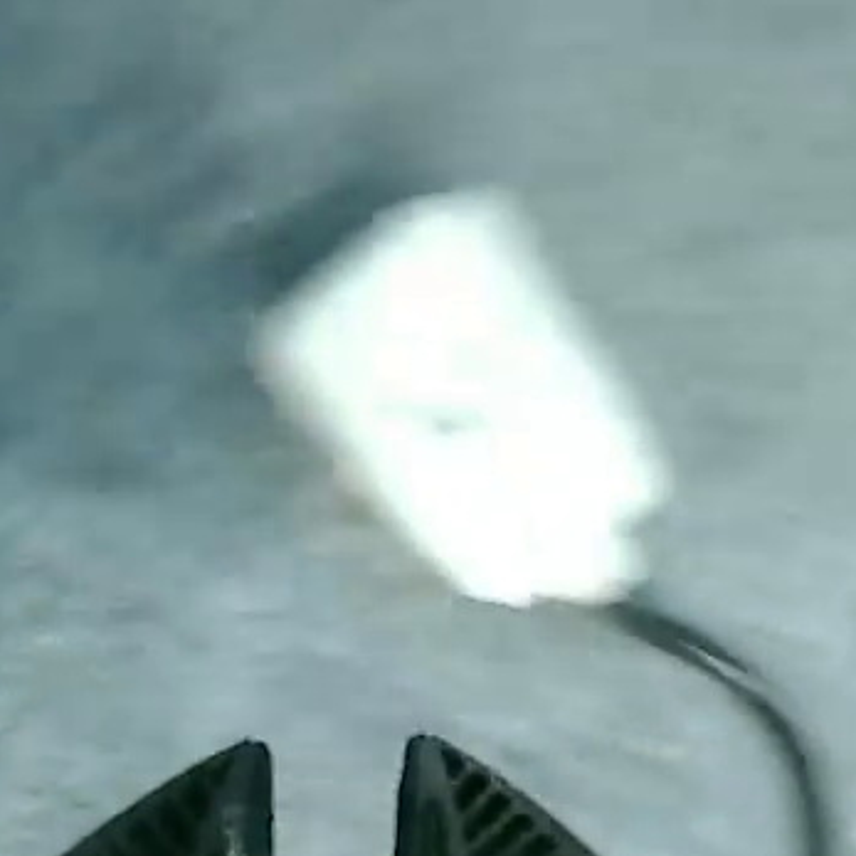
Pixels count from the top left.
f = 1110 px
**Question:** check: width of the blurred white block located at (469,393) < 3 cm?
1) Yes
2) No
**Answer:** 2

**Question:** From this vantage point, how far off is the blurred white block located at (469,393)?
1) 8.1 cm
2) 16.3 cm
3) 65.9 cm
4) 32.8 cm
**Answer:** 2

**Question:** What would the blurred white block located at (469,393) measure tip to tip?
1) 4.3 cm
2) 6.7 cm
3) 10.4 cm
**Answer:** 2

